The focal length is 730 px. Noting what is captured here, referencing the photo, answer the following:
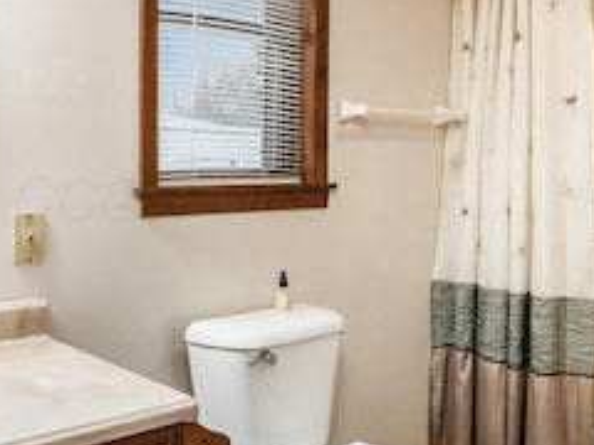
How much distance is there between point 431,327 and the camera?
9.05 feet

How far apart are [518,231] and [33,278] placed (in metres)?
1.62

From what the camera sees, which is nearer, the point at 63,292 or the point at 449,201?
the point at 63,292

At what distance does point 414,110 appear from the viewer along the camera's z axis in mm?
2624

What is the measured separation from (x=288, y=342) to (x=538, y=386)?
1049mm

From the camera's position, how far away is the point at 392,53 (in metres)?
2.53

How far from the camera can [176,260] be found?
74.7 inches

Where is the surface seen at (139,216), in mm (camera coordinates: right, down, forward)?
(-400, -16, 1798)

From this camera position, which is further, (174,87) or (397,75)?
(397,75)

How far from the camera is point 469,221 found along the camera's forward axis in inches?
105

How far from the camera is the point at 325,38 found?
2.27 metres

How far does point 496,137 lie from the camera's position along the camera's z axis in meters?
2.62

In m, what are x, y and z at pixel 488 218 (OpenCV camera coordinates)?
(0.63, -0.02, 2.63)

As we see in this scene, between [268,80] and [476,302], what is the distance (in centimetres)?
111

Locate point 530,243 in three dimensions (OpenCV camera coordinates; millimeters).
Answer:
(742, 64, 2560)

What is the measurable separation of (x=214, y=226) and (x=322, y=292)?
0.50 metres

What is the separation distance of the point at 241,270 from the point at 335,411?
0.64m

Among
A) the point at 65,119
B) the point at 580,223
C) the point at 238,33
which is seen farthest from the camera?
the point at 580,223

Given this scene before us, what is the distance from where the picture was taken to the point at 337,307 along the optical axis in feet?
7.82

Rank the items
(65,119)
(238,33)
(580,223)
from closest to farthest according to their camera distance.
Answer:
(65,119)
(238,33)
(580,223)

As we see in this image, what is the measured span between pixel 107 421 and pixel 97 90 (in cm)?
87

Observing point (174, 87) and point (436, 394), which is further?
point (436, 394)

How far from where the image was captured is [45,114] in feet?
5.24
